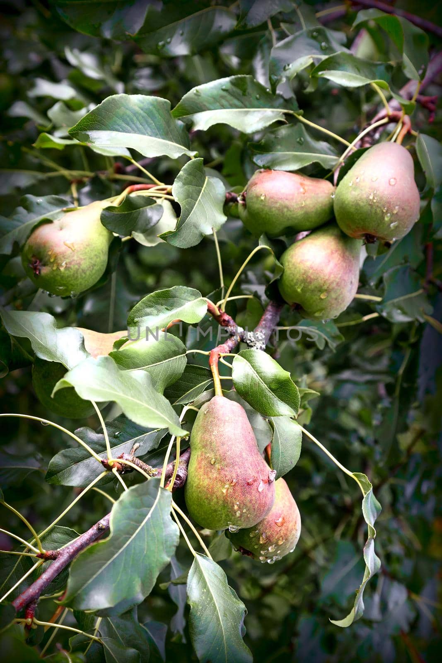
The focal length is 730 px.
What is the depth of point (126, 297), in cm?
74.2
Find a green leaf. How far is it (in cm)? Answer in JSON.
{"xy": [368, 549], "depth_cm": 47.5}
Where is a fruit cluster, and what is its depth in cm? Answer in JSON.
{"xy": [332, 243], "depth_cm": 57.3}
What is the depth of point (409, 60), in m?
0.612
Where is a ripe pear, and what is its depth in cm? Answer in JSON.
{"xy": [226, 470], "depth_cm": 45.1}
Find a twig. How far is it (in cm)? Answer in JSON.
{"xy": [60, 563], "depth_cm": 42.7}
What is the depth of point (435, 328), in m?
0.813
